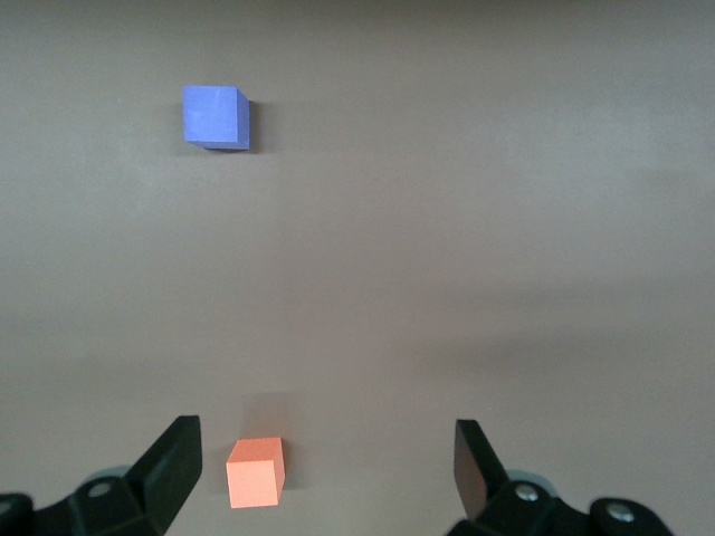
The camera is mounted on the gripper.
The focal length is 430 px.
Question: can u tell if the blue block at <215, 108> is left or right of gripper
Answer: Left.

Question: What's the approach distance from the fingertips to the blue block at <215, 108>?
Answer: Approx. 13.5 inches.

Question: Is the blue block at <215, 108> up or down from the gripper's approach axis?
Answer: Up.

